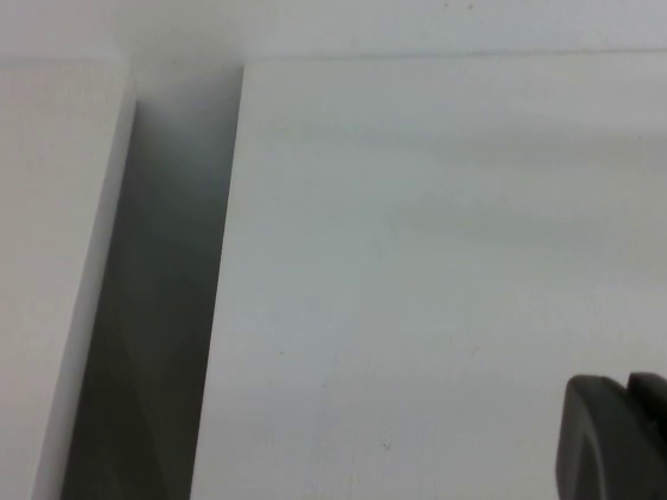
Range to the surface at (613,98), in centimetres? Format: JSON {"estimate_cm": 47.4}
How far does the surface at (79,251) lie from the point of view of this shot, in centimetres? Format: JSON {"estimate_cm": 36.4}
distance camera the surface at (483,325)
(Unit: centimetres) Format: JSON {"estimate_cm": 32.4}
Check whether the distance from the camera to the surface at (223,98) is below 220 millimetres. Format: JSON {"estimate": false}
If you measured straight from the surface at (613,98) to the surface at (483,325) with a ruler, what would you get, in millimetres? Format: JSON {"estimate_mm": 233}
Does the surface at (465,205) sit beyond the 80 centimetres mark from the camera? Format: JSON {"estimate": false}
